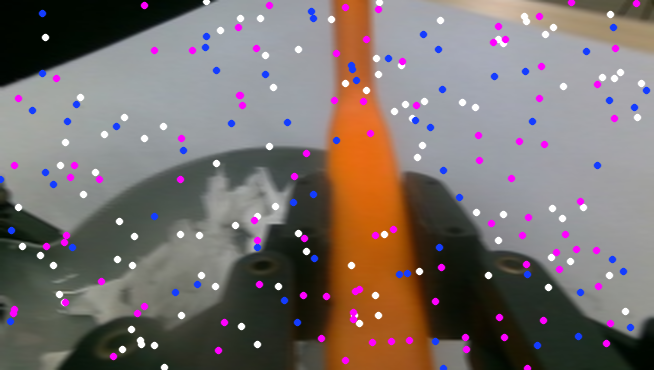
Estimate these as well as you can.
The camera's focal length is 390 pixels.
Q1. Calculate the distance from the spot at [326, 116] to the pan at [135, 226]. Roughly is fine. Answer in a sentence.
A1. The distance from the spot at [326, 116] to the pan at [135, 226] is 0.14 m.

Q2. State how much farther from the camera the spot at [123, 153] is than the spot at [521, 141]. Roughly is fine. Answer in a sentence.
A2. The depth of the spot at [123, 153] exceeds that of the spot at [521, 141] by 0.04 m.

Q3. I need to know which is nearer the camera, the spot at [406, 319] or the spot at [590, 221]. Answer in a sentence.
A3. Of the spot at [406, 319] and the spot at [590, 221], the one in front from the camera's view is the spot at [406, 319].

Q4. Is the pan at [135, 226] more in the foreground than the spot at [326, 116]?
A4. Yep

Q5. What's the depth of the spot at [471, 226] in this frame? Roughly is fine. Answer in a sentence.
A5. The camera sees the spot at [471, 226] at a depth of 0.08 m.

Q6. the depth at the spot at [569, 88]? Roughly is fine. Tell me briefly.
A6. The camera depth at the spot at [569, 88] is 0.26 m.

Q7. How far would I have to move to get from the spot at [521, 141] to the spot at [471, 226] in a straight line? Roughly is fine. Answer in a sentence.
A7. The vector from the spot at [521, 141] to the spot at [471, 226] has a length of 0.18 m.

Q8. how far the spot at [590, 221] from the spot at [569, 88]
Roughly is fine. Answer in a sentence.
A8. The straight-line distance between the spot at [590, 221] and the spot at [569, 88] is 0.12 m.

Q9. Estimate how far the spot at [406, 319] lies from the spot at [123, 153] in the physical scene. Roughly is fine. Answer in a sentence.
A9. The Euclidean distance from the spot at [123, 153] to the spot at [406, 319] measures 0.25 m.

